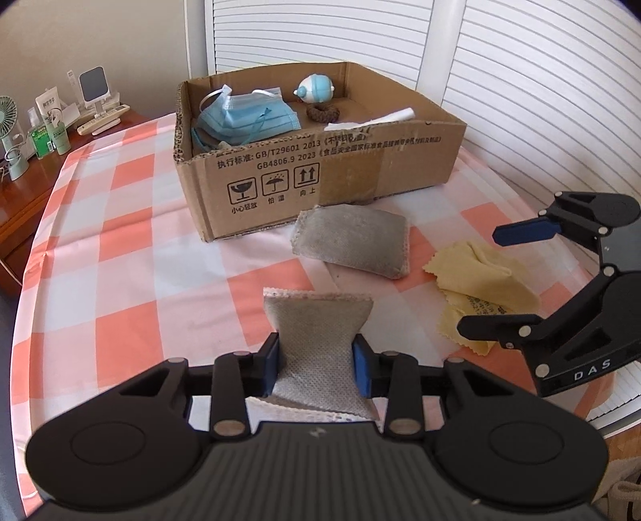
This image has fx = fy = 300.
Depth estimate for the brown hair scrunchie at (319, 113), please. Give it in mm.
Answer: Approximately 333 mm
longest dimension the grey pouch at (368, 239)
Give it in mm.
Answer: Approximately 91 mm
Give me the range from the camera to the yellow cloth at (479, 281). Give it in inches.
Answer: Approximately 7.6 in
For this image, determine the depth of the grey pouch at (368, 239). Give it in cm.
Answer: Approximately 22.1 cm
